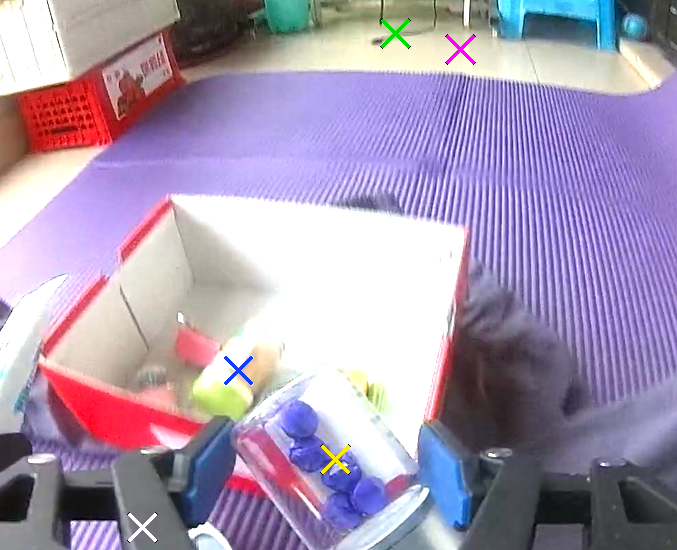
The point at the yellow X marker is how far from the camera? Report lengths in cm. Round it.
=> 12 cm
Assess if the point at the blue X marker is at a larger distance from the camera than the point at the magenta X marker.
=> Nope
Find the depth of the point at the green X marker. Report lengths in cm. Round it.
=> 134 cm
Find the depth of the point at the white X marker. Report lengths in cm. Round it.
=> 6 cm
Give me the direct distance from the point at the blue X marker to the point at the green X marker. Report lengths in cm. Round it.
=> 124 cm
